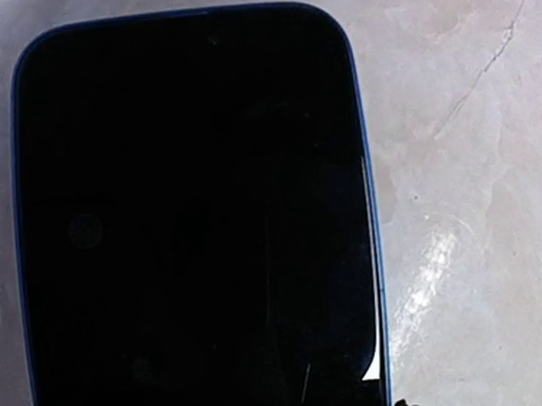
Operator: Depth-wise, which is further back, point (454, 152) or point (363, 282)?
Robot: point (454, 152)
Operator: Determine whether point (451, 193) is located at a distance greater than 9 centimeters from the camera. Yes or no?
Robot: yes
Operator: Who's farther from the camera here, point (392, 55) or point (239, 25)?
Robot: point (392, 55)
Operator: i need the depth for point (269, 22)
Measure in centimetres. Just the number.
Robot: 9.8
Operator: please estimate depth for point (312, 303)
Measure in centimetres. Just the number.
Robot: 9.7
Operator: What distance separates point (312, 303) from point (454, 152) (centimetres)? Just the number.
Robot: 10.4
